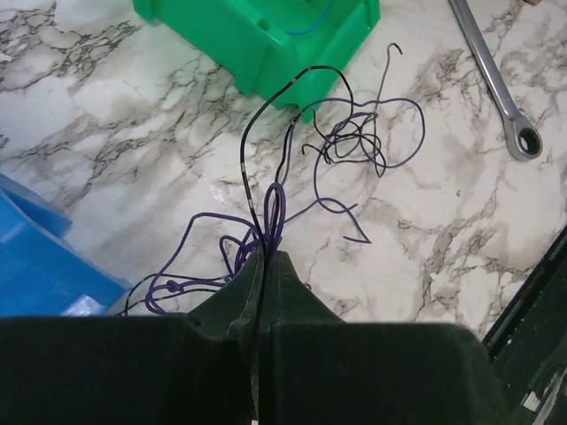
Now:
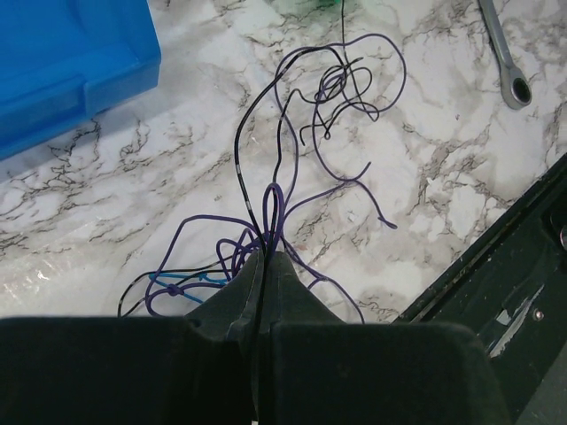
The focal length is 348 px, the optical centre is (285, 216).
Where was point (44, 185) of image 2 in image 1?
hidden
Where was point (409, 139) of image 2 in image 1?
[407, 236]
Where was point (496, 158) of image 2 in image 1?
[507, 225]
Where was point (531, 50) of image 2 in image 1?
[538, 83]
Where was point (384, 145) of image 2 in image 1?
[380, 252]
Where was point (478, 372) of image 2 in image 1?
on the gripper
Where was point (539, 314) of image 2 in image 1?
out of view
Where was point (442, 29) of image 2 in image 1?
[431, 96]
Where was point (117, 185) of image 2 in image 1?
hidden
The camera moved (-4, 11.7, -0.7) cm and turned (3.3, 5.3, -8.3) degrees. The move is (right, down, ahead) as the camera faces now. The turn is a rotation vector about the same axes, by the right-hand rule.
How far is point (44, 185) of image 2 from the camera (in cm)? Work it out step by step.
Same point in image 1: hidden, so can't triangulate
Depth by eye: about 19.3 cm
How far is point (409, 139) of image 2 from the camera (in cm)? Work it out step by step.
Same point in image 1: (407, 236)
Lens distortion: small
With the camera's turn undone = (407, 236) rotated by (-3.3, -5.3, 8.3) degrees = (367, 270)
Parallax in y = 270 - 139 = 131 px
Pixels from centre = 270 - 216 = 54 px
Depth = (focal length * move down - pixels from centre * move ahead) / parallax = (348 * 11.7 - 54 * (-0.7)) / 131 = (4071.6 - (-37.8)) / 131 = 4109.4 / 131 = 31.4 cm
